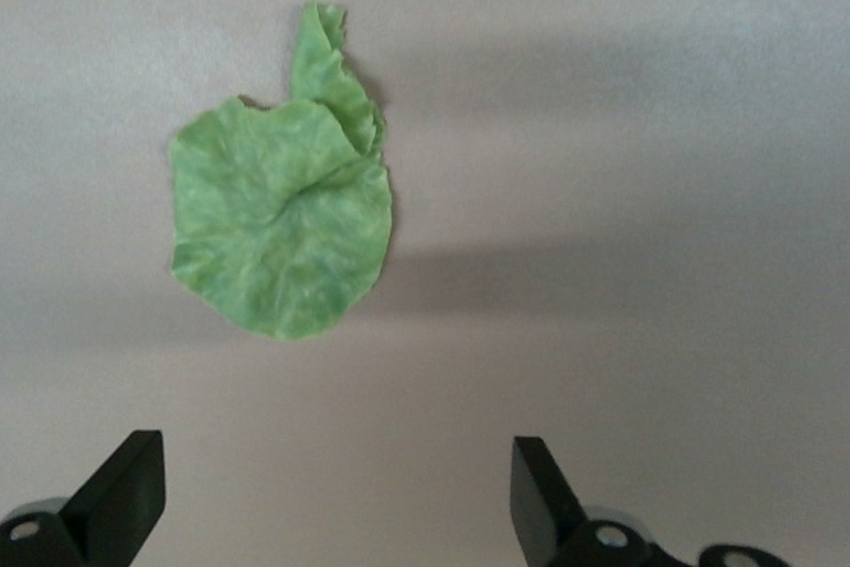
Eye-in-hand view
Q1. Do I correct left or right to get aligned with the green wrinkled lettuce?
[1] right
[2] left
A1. 2

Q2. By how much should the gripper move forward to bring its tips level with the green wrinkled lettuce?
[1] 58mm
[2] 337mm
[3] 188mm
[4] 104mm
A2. 4

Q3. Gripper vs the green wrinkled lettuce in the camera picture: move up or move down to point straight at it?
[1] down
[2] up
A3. 2

